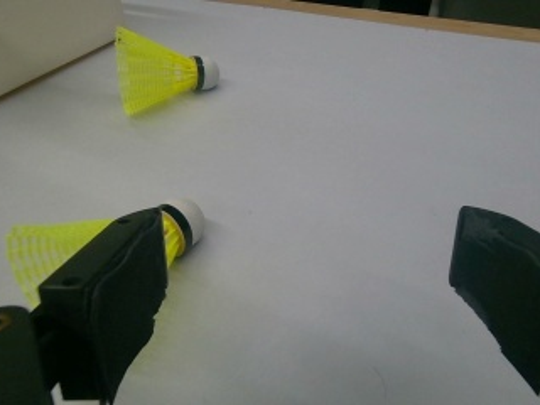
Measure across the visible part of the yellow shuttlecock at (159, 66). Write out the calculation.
Actual size ≈ 7.4 cm
Edges: (118, 71), (212, 61)
Size in pixels = √((212 - 118)² + (71 - 61)²) = 95 px
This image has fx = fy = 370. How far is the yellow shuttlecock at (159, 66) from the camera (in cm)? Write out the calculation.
Distance from the camera = focal length × actual size / size in pixels = 370 × 7.4 / 95 = 28.8 cm
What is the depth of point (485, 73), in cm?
31.7
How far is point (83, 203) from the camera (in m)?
0.223
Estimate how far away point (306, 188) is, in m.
0.222
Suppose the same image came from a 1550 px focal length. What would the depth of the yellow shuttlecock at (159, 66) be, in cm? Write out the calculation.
Distance from the camera = focal length × actual size / size in pixels = 1550 × 7.4 / 95 = 120.7 cm
